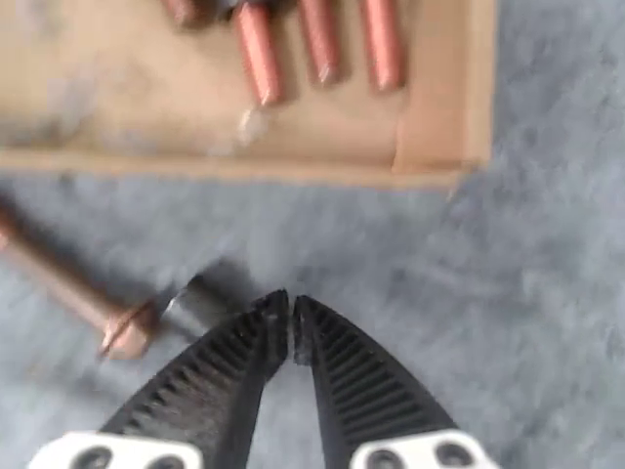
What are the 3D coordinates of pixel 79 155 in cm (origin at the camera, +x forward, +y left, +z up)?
(12.6, 6.9, 2.3)

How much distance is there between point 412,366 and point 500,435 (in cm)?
3.6

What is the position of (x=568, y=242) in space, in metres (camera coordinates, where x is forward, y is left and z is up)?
(0.140, -0.078, -0.002)

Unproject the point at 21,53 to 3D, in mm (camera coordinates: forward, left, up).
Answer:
(123, 85, 51)

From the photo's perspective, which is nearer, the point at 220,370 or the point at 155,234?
the point at 220,370

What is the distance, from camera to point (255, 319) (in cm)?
11.4

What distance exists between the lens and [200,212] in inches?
5.12

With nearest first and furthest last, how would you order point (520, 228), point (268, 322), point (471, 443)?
1. point (471, 443)
2. point (268, 322)
3. point (520, 228)

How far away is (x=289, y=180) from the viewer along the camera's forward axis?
0.434 feet

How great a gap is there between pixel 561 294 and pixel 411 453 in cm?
9.0

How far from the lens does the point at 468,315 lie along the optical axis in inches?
5.44

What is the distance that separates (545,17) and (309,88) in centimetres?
7.9

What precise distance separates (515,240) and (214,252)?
0.093 m

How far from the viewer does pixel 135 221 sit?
0.419 ft

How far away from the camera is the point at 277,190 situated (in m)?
0.132

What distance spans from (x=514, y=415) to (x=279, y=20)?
0.141m

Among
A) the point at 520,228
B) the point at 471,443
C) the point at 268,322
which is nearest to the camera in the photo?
the point at 471,443

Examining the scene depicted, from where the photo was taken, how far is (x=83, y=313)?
0.406 feet

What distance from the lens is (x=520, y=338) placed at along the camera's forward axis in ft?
0.458

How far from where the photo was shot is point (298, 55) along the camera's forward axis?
0.131 m

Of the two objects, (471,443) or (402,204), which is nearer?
(471,443)

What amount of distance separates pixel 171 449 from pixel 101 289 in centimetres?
6.8
